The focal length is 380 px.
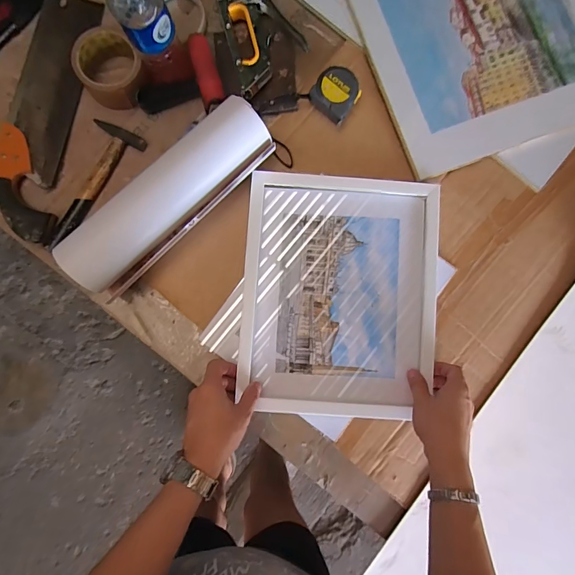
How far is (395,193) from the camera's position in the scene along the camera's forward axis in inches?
20.88

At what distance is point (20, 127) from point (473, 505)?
0.741 meters

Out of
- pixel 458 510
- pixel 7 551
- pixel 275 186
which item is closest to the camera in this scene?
pixel 458 510

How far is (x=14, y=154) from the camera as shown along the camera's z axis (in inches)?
21.15

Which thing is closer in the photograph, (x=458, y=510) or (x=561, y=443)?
(x=458, y=510)

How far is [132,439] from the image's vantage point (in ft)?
4.145

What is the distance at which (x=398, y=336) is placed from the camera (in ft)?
1.731

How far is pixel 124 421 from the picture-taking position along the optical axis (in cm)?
126.7

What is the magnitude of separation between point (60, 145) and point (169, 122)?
0.526 feet

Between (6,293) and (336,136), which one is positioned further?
(6,293)

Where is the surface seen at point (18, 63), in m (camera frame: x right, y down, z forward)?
(-0.395, -0.329, 0.554)

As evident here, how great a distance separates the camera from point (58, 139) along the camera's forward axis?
549mm

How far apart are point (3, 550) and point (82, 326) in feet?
2.475

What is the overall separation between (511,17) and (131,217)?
2.045 feet

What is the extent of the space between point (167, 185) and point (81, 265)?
151 mm

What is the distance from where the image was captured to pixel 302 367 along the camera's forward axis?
0.525 metres

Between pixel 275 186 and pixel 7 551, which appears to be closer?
pixel 275 186

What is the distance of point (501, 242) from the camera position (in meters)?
0.548

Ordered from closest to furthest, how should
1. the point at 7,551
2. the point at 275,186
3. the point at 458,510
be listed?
the point at 458,510 → the point at 275,186 → the point at 7,551

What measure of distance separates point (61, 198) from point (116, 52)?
0.236 metres

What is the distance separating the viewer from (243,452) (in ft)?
4.147

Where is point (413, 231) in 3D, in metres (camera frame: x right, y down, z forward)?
(0.178, -0.079, 0.532)

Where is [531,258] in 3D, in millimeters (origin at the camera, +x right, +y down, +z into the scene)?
(352, -42, 544)
